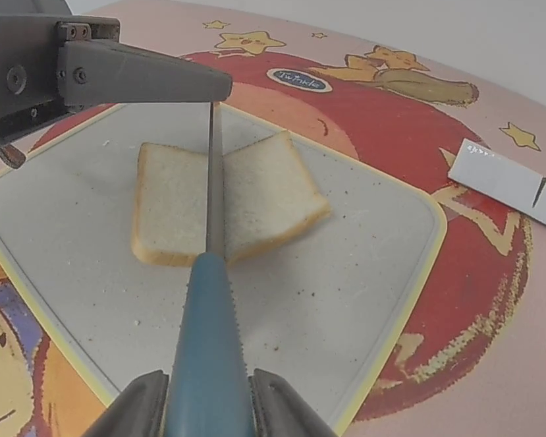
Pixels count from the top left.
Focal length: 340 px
the depth at the surface at (379, 145)? (in inches) Reply in plain English.

10.1 inches from the camera.

How far away does the surface at (123, 145) sit from the point where this was shot? (in inches) Reply in plain English.

That's 9.0 inches.

If you measured from the camera, would the surface at (452, 0) or the surface at (504, 134) be closer? Reply in plain English.

Looks like the surface at (504, 134).

Quick sanity check: the surface at (153, 77) more than 10 inches out from the camera? Reply YES or NO.

NO

Taking 30 inches as the threshold, is the surface at (354, 66) beyond it from the camera? Reply YES or NO.

NO

Is distance camera to the surface at (47, 403) smaller than 3.3 inches? Reply YES or NO.

NO

